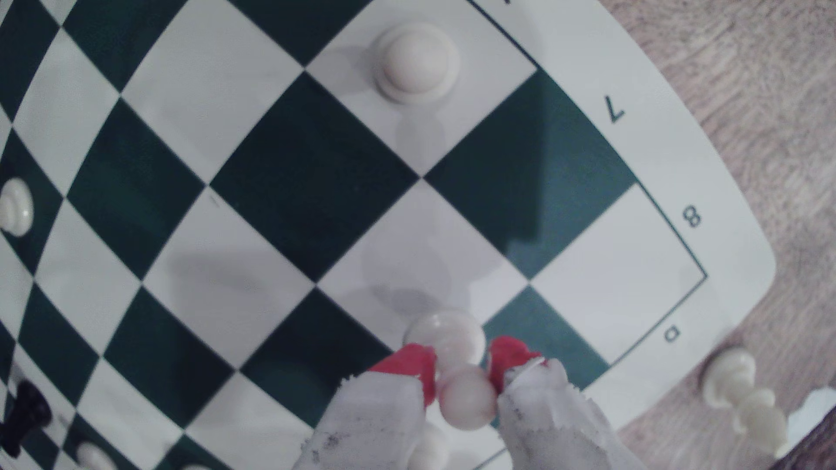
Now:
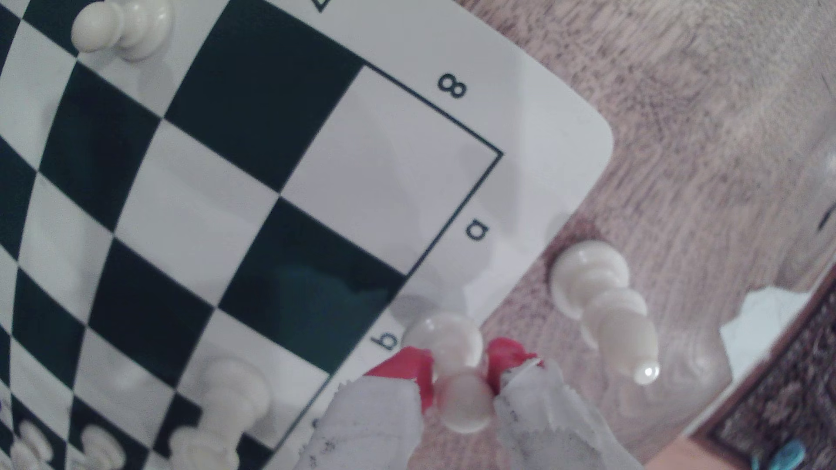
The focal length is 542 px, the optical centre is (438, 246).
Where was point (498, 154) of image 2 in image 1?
[704, 276]
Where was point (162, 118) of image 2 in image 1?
[421, 176]
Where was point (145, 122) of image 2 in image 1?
[397, 176]
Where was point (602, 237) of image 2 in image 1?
[744, 346]
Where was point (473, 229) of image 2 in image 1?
[670, 332]
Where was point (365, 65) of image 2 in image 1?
[636, 184]
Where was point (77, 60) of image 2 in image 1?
[305, 71]
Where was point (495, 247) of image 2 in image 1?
[679, 348]
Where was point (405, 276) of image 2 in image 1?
[609, 365]
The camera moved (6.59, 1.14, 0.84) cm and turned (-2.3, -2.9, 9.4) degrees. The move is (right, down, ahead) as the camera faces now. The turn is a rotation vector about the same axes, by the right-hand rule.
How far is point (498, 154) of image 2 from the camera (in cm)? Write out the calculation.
Same point in image 1: (704, 276)
Lens distortion: too large to triangulate
Depth ≈ 11.8 cm
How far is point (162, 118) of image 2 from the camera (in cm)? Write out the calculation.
Same point in image 1: (421, 176)
Lens distortion: too large to triangulate
Depth ≈ 11.1 cm
